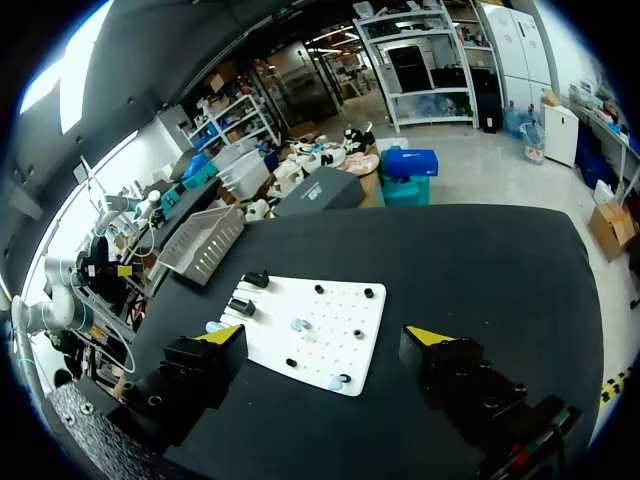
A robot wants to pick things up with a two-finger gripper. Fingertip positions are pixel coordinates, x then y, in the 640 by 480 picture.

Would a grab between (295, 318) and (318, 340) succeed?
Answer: Yes

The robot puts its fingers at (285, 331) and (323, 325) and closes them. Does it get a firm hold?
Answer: Yes

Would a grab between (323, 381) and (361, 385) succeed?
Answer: Yes

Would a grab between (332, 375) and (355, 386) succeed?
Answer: Yes

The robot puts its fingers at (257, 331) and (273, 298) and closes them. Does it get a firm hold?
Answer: No

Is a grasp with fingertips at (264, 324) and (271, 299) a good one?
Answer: No

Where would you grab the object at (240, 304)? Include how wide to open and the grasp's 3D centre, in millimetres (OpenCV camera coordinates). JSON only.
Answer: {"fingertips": [[239, 321], [252, 298]], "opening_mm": 50, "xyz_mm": [-141, 107, 353]}

